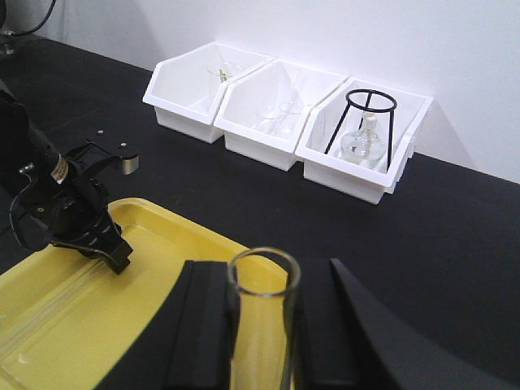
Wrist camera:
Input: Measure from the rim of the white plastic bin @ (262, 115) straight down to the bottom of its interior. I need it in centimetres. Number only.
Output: 10.2
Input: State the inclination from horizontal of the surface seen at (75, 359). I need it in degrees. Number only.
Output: 1
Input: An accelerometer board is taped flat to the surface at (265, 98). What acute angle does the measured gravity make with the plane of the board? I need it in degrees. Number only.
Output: 7
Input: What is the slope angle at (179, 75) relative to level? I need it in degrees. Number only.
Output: 86
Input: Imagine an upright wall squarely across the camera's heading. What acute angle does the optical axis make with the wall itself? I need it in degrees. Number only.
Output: 52
